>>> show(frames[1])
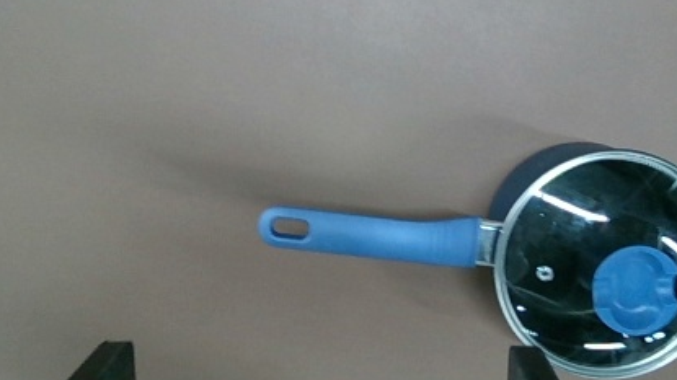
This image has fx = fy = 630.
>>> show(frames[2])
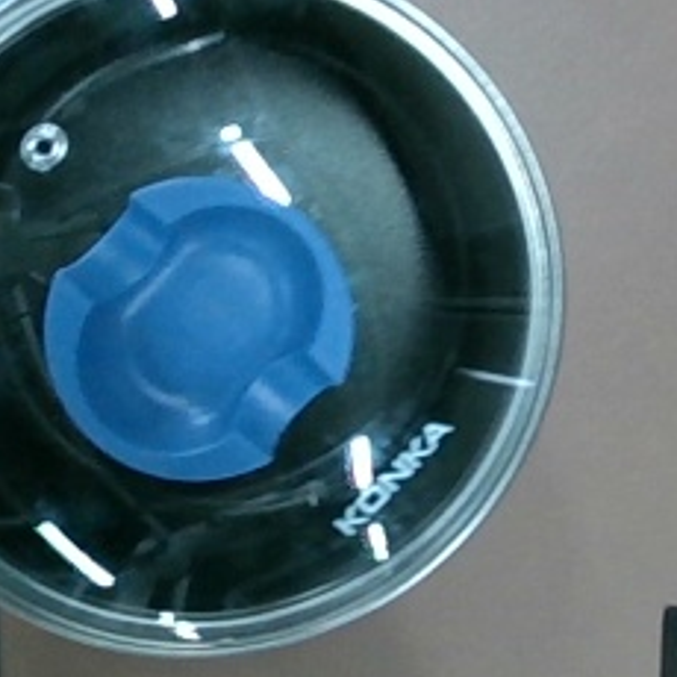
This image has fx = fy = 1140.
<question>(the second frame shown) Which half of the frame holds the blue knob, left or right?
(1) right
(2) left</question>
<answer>(2) left</answer>
